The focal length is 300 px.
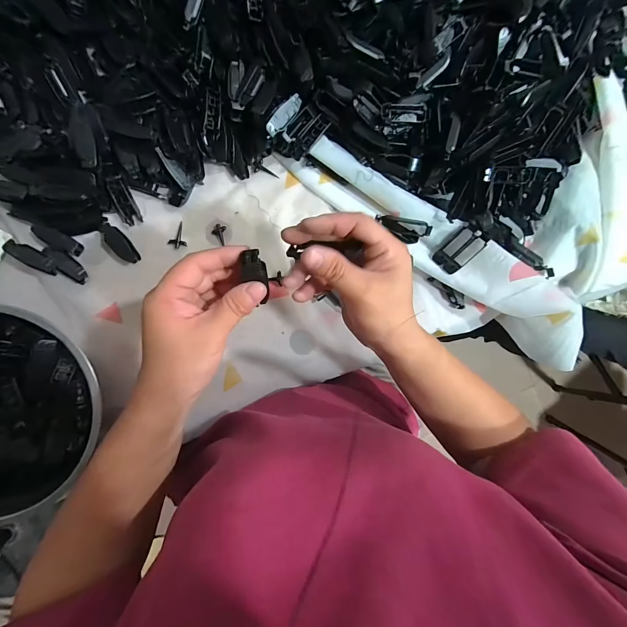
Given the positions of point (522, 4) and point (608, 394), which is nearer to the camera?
point (522, 4)

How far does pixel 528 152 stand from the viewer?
336mm

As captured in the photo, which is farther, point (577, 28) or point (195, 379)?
point (577, 28)

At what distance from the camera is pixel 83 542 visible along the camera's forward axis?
22.5cm

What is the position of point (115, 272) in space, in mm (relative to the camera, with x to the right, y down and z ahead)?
(-227, -48, 342)

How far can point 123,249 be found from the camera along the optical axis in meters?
0.332

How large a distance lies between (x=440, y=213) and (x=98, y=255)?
0.393 meters

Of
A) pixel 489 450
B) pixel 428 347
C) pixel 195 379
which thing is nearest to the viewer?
pixel 195 379

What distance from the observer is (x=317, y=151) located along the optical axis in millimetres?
342

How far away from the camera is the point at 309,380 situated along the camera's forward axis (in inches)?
14.78

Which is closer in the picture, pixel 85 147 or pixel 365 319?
pixel 365 319

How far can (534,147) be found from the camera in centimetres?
33.5

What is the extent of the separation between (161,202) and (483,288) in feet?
1.265

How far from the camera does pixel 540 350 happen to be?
36.8 centimetres

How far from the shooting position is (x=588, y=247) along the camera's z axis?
38.6 cm

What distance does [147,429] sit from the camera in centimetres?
21.1

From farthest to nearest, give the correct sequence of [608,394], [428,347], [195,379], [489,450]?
[608,394], [489,450], [428,347], [195,379]

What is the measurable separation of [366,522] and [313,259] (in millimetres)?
164

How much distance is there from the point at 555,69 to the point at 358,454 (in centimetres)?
43.2

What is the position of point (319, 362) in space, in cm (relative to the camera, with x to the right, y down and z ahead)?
(0.6, 5.8, 37.5)

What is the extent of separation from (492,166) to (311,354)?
29.1 centimetres

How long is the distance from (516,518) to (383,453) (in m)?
0.081

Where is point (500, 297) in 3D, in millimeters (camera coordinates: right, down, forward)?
(212, -19, 349)
